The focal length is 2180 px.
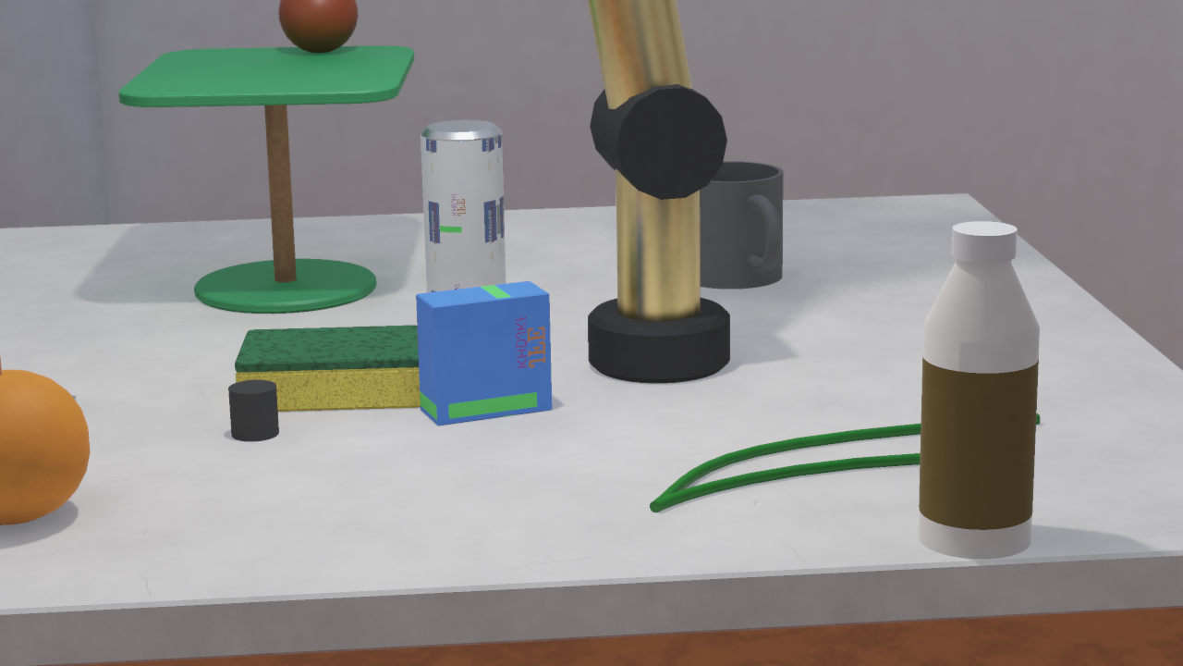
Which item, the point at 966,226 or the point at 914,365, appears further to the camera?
the point at 914,365

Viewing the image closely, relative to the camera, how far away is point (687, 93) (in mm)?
1286

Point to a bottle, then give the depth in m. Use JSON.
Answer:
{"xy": [979, 402], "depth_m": 1.024}

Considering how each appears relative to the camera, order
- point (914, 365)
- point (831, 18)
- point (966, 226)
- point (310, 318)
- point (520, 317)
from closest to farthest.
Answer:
point (966, 226)
point (520, 317)
point (914, 365)
point (310, 318)
point (831, 18)

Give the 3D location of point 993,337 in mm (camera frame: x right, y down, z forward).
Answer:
(187, 2, 1016)

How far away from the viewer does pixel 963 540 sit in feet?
3.427

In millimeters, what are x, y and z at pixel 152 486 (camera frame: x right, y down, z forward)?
(-234, 82, 1165)

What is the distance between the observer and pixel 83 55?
502.8cm

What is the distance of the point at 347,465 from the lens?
119.1 cm

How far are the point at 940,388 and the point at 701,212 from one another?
1.705 feet

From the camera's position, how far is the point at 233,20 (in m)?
4.781

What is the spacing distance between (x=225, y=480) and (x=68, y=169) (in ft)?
13.206

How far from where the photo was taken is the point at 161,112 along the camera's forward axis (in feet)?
16.342

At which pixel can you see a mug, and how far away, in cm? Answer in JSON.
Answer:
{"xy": [741, 227], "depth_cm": 152.9}

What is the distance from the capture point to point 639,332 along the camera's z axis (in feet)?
4.325

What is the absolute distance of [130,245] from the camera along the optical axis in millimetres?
1700

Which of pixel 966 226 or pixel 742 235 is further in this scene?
pixel 742 235

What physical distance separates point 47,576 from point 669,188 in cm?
44.7

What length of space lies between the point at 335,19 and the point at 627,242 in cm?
34.7
